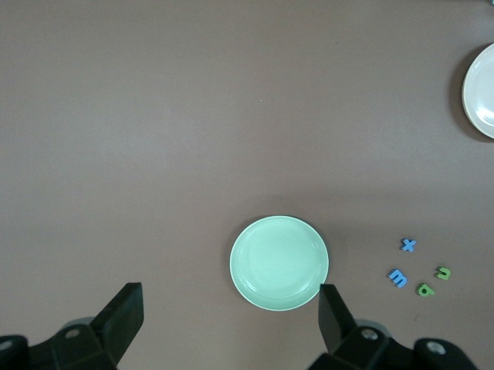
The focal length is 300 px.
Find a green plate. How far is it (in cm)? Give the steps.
Location: (279, 257)
Edges: (230, 263), (328, 263)
Apparent size = 328 - 230 = 98 px
Physical size ~ 19.9 cm
Distance from the camera = focal length * physical size / apparent size = 300 * 19.9 / 98 = 60.9 cm
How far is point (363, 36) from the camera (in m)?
0.592
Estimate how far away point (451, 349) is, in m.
0.094
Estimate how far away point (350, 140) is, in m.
0.610
